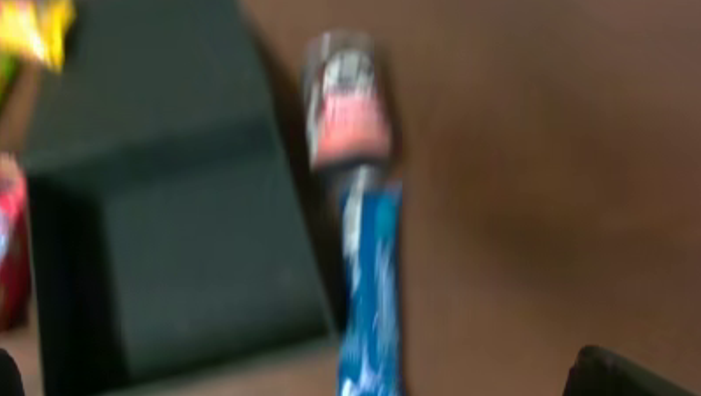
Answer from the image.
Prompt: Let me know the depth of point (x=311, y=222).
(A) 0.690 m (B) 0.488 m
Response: B

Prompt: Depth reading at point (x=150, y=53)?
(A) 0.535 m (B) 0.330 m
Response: A

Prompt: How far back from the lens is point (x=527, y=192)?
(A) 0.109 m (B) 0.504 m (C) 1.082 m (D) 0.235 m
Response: B

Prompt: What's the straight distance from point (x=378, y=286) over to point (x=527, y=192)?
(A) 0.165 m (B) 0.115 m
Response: A

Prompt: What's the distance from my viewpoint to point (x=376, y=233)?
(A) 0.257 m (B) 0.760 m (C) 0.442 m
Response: C

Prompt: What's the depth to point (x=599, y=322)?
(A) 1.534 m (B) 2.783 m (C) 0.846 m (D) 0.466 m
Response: D

